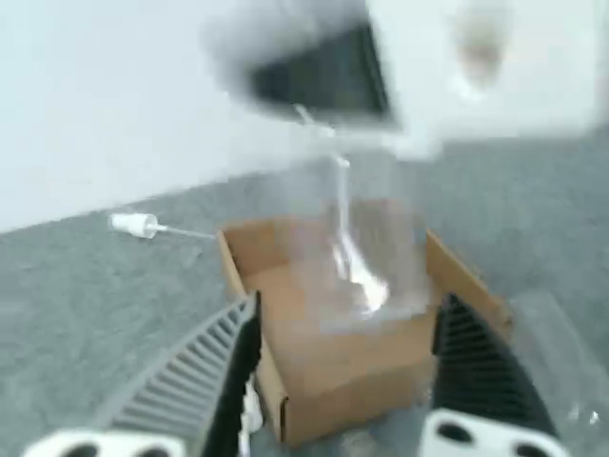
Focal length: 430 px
[INFO] distance camera to the point at x=554, y=148: 672 millimeters.
[INFO] viewer distance to the point at x=459, y=334: 99 millimeters.
[INFO] the point at x=137, y=417 distance from viewpoint: 80 millimeters.
[INFO] the point at x=215, y=133 distance from the point at x=195, y=144: 30 millimeters.
